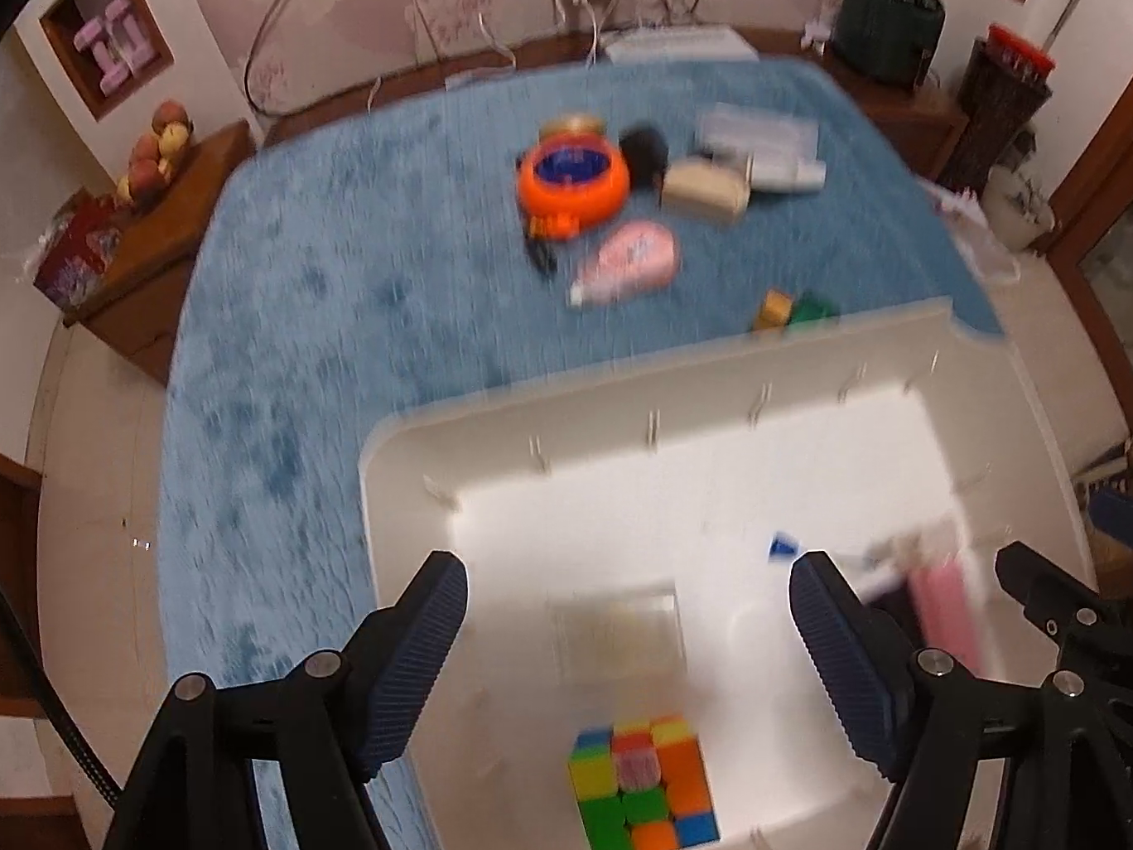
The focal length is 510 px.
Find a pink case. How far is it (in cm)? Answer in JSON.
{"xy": [631, 258], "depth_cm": 30.2}
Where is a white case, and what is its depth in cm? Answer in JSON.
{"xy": [768, 150], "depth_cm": 32.0}
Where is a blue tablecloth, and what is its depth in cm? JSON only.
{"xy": [333, 303], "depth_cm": 31.1}
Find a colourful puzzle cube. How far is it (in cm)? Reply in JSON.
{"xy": [643, 785], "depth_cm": 16.8}
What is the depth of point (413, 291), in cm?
31.4
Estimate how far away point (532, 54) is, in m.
0.909
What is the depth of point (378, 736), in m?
0.063
